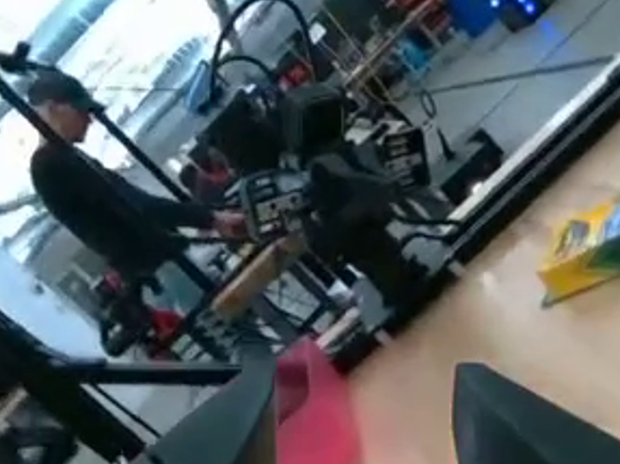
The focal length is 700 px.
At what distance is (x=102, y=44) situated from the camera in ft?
14.856

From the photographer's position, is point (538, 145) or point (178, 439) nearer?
point (178, 439)

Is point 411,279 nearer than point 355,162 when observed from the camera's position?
No

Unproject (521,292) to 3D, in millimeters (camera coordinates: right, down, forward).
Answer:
(181, 52, 597)

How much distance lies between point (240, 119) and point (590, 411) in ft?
1.284

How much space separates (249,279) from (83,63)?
300.8 centimetres

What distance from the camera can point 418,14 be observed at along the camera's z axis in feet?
16.201

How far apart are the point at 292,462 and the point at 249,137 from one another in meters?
0.295

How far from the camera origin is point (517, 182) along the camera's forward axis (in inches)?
30.83

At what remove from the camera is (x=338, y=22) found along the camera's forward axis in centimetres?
483.2

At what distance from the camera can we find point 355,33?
15.921ft

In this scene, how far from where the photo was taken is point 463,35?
197.05 inches

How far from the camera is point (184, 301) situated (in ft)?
7.241

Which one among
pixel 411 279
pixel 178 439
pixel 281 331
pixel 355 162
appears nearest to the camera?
pixel 178 439

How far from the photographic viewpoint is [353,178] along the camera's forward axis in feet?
1.947

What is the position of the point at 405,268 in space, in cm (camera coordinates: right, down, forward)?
(10.4, 4.1, 76.6)

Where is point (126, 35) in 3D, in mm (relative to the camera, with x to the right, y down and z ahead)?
(-1183, -1260, 4591)

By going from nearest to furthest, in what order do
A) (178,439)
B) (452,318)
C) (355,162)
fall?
(178,439) → (355,162) → (452,318)

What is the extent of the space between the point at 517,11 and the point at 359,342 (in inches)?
190.11

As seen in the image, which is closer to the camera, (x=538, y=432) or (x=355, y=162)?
(x=538, y=432)

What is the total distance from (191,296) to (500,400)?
2.179 meters

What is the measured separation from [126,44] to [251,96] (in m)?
4.242

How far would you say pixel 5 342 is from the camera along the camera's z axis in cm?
75.0
